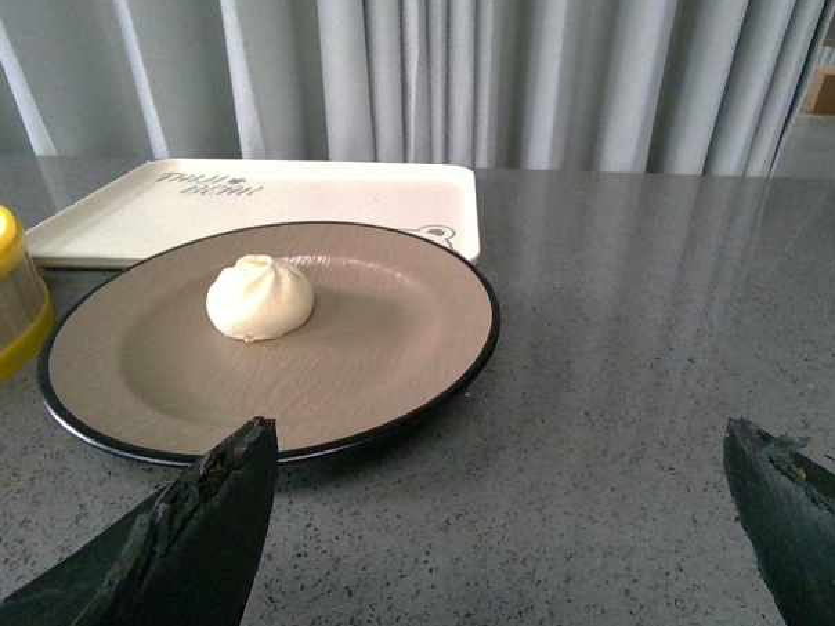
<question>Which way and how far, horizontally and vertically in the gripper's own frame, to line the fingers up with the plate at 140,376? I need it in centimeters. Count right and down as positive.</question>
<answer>[-15.4, 9.0]</answer>
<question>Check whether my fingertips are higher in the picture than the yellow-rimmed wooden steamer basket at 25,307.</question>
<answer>no</answer>
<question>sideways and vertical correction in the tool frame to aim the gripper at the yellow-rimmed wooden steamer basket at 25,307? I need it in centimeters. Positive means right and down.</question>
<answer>[-25.7, 9.1]</answer>
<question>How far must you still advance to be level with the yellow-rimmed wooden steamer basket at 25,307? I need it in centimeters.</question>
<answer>20.6</answer>
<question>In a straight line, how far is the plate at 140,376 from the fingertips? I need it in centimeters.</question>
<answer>22.5</answer>
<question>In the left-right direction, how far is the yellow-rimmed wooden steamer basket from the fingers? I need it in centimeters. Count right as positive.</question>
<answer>-25.7</answer>
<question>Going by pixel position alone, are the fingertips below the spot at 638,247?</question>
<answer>yes</answer>
